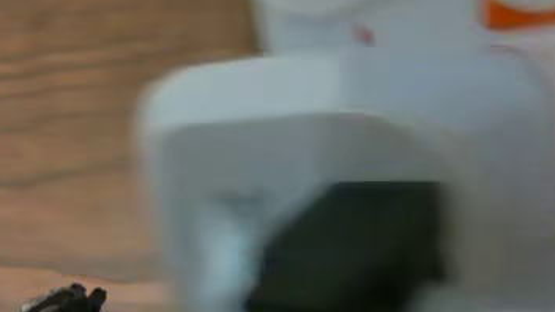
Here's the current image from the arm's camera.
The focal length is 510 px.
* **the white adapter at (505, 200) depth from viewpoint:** 6.3 cm
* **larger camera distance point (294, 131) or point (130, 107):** point (130, 107)
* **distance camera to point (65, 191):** 17.6 cm
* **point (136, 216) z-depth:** 16.7 cm
